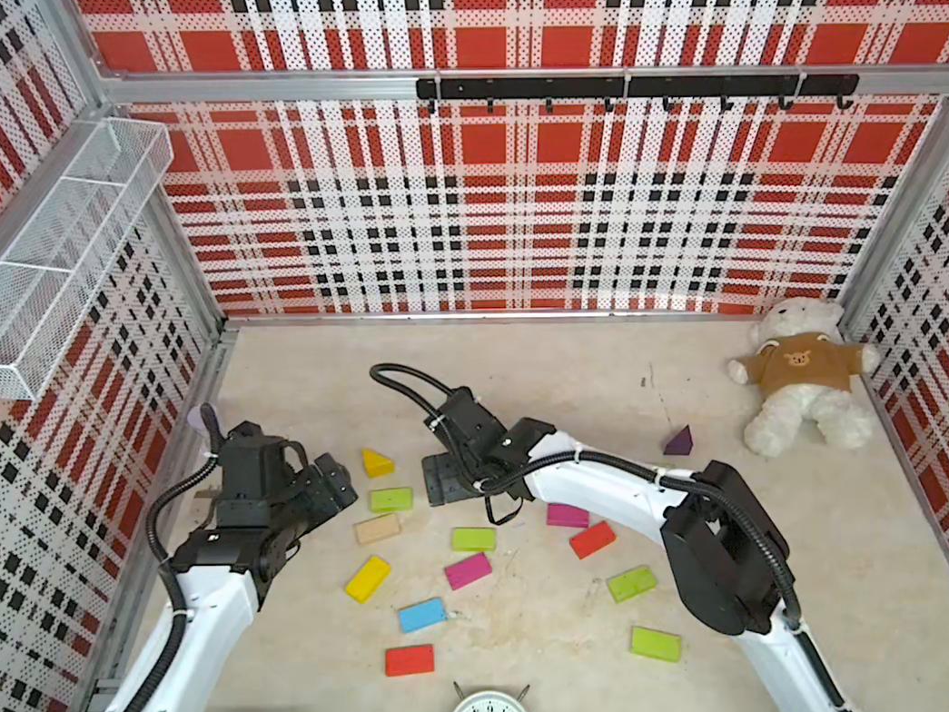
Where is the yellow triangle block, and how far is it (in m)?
(375, 465), 1.024 m
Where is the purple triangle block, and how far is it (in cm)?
(681, 445), 103.4 cm
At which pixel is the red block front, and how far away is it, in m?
(408, 660), 0.848 m
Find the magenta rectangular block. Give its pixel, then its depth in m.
(461, 574), 0.919 m
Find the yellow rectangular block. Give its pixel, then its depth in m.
(374, 572), 0.916 m
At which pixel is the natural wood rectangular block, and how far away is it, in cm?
(381, 527), 96.6 cm
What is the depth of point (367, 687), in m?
0.838
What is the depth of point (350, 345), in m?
1.206
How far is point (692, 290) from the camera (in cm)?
126.0
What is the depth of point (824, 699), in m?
0.613
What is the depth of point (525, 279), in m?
1.250
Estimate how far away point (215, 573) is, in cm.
55.9
